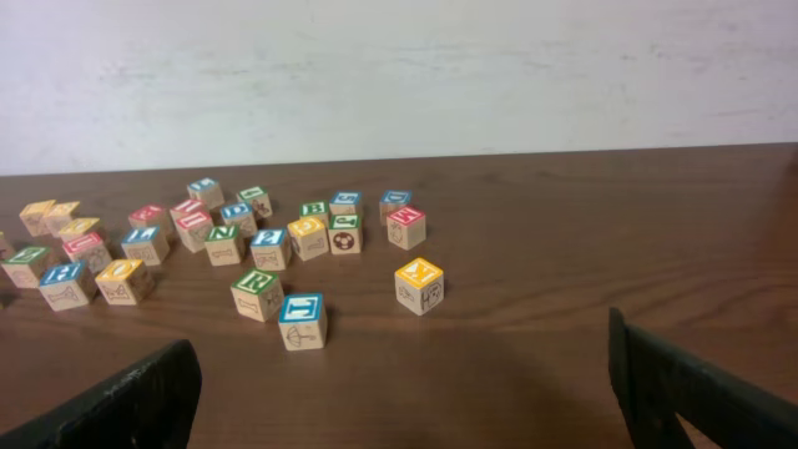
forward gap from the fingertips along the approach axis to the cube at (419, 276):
21 cm
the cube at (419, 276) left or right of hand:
Right
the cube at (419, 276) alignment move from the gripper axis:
2 cm right, 11 cm down
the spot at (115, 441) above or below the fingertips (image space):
Below
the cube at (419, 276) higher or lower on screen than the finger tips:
Higher
